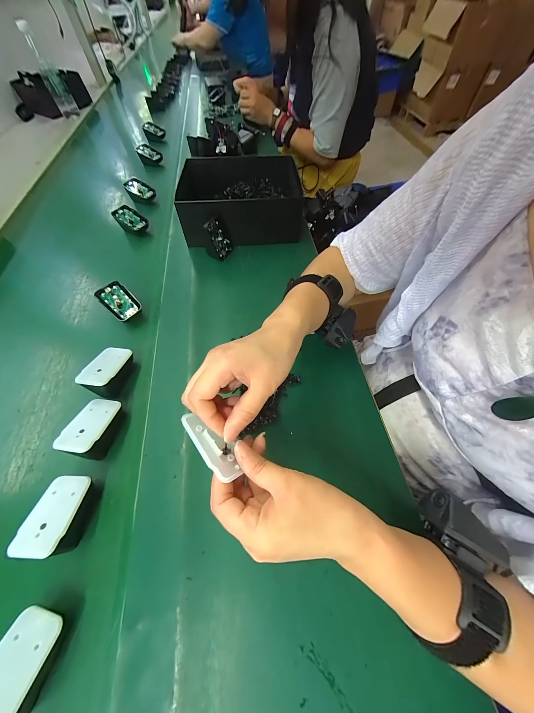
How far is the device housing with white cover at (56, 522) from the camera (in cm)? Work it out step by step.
Opposite edges: (89, 476), (31, 560)
Real span ≈ 10.3 cm
Span in pixels = sqrt((89 - 31)^2 + (560 - 476)^2) = 102 px
Focal length ≈ 240 px
Depth = focal length * real span / span in pixels = 240 * 10.3 / 102 = 24.2 cm
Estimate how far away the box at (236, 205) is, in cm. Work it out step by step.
Opposite edges: (174, 204), (303, 204)
Real span ≈ 27.5 cm
Span in pixels = 303 - 174 = 129 px
Depth = focal length * real span / span in pixels = 240 * 27.5 / 129 = 51.2 cm
